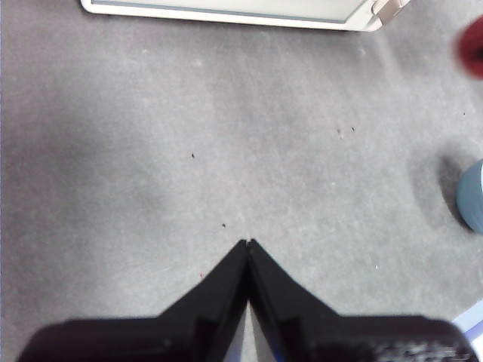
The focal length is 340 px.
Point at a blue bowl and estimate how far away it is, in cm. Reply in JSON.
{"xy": [470, 188], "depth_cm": 44.0}
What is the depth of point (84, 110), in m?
0.299
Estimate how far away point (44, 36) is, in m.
0.303
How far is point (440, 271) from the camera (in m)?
0.423
